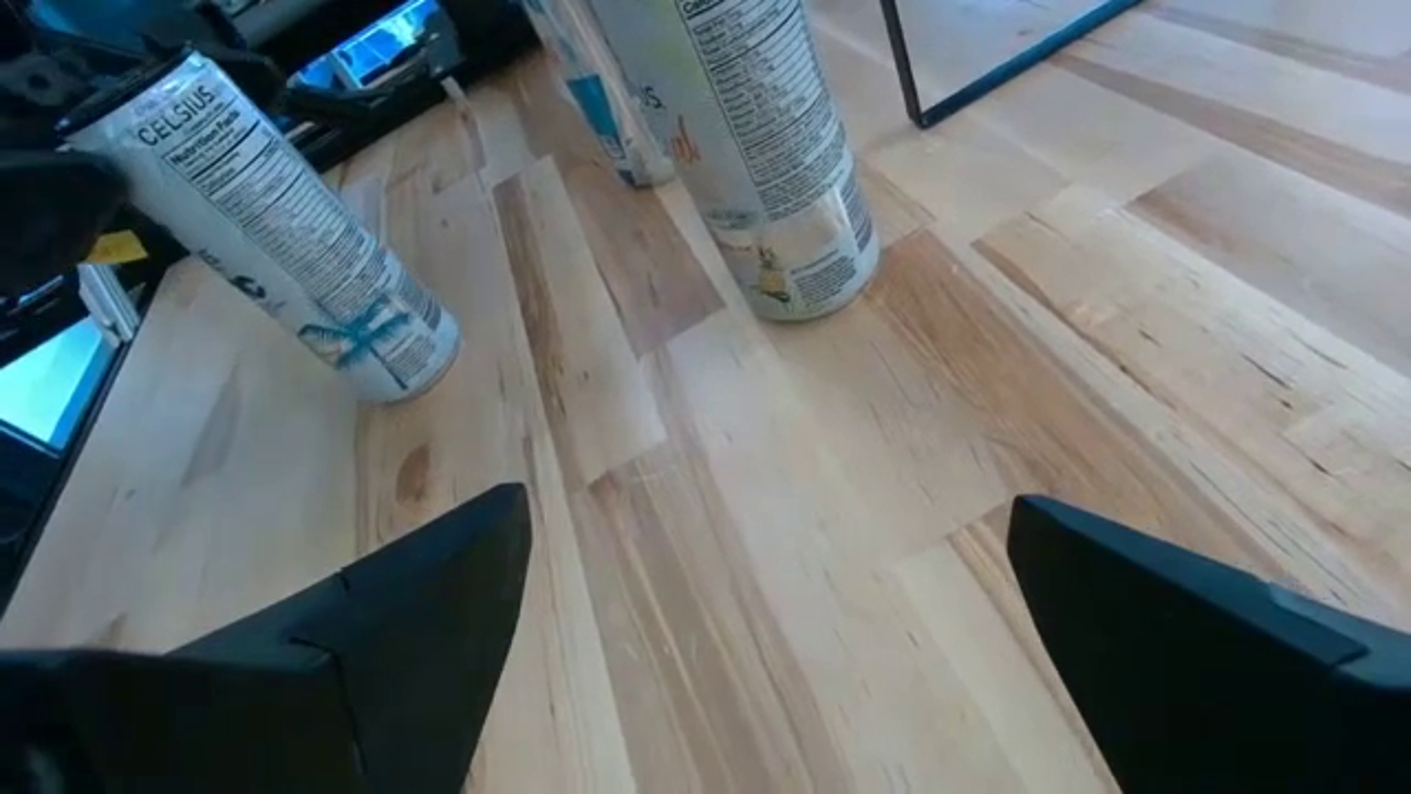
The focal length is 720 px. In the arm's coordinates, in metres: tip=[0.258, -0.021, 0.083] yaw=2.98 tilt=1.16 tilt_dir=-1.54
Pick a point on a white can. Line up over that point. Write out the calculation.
White can: at (223, 184)
Going straight down, the gripper lands at: (916, 722)
Error right in the image ~ -0.197 m
Error up in the image ~ 0.177 m
Image right, in the arm's axes = (cos(yaw), sin(yaw)) = (cos(2.98), sin(2.98)) = (-0.987, 0.161)
Image up, in the arm's axes = (-sin(yaw), cos(yaw)) = (-0.161, -0.987)
Move = error right * image right + error up * image up = -0.197 * (-0.987, 0.161) + 0.177 * (-0.161, -0.987) = (0.166, -0.206) m
Target = tip + move = (0.258, -0.021) + (0.166, -0.206) = (0.424, -0.227) m
Length of the move = sqrt(0.166**2 + (-0.206)**2) = 0.265 m
Lined up before moving (within 0.02 m)? 0.265 >= 0.02, so no
